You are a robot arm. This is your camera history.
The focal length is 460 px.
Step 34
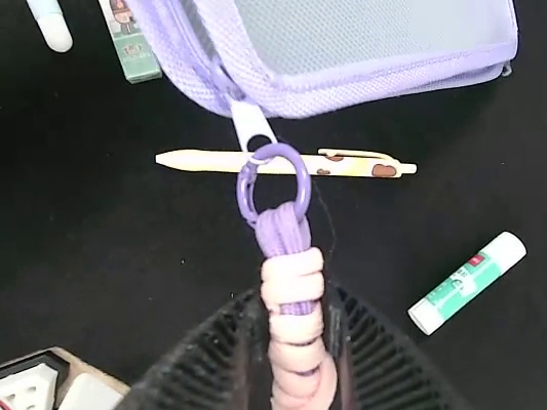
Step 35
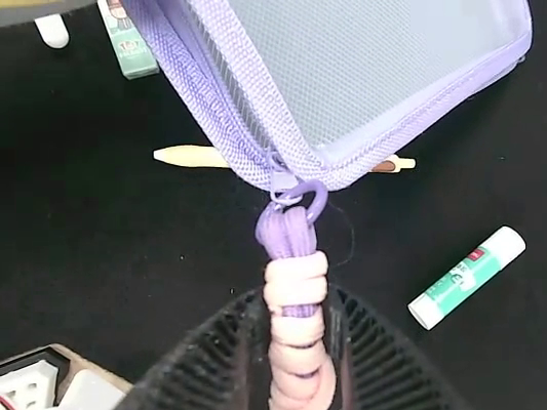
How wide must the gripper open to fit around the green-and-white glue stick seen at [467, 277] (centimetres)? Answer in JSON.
{"answer_cm": 2.1}
